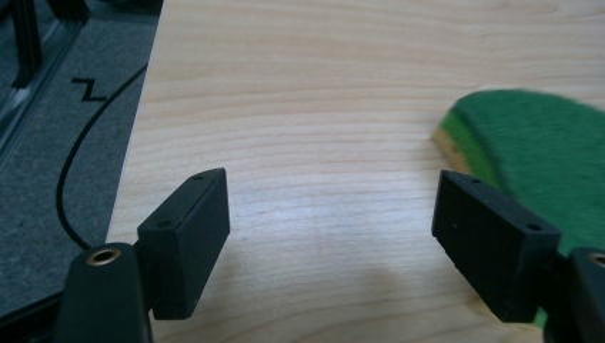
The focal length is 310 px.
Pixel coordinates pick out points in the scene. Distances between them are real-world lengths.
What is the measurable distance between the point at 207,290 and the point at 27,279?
824mm

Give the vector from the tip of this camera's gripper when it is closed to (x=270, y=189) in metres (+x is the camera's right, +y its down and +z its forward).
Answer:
(-0.023, 0.000, 0.016)

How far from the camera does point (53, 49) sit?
1.030 metres

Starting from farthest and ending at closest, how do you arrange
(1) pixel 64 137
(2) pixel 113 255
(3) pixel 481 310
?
(1) pixel 64 137 → (3) pixel 481 310 → (2) pixel 113 255

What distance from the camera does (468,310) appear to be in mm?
113

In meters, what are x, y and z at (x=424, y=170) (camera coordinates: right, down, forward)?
(0.057, 0.000, 0.144)

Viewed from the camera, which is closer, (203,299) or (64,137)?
(203,299)

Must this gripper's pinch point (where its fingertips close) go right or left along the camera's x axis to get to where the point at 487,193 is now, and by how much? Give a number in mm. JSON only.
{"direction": "right", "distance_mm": 38}

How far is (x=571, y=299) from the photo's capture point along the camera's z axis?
5.7cm

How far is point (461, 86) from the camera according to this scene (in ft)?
0.590

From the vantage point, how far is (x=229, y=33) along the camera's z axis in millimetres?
180

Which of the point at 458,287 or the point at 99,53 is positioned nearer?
the point at 458,287

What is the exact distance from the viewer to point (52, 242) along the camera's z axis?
2.348 feet

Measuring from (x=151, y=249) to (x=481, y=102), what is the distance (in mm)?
138

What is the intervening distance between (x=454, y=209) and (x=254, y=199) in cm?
7.4

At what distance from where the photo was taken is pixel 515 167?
11.7cm

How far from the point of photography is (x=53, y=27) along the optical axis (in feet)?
3.559

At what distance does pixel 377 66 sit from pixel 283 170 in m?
0.092

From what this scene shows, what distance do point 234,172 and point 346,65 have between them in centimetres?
9.3

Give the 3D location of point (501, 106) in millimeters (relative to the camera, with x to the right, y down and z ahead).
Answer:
(86, -28, 133)

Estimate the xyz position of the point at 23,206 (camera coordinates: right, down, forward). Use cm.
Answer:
(-68.2, 8.5, 75.1)

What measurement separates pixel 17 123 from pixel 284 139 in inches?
42.56

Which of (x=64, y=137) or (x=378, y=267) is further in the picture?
(x=64, y=137)

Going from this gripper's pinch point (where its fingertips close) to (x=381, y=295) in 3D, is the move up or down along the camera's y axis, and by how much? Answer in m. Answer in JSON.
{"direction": "down", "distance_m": 0.038}

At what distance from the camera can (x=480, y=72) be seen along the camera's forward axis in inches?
7.45

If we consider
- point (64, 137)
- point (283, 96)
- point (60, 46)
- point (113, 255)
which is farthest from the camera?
point (60, 46)

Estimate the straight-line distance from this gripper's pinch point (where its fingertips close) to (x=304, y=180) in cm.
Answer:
2.3
